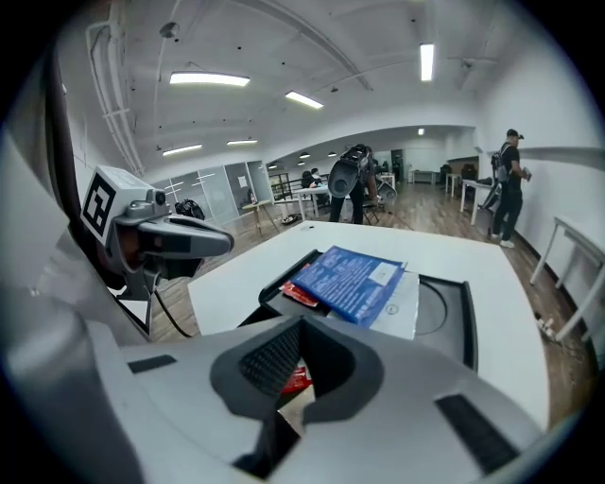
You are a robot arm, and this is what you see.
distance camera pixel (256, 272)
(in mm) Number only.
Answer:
384
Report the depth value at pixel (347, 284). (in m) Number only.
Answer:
0.156
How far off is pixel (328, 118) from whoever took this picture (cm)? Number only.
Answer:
340.9
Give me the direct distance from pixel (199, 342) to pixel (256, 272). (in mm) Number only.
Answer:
343
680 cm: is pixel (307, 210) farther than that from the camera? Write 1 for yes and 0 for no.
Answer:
0
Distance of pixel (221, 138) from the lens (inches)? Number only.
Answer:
159.6
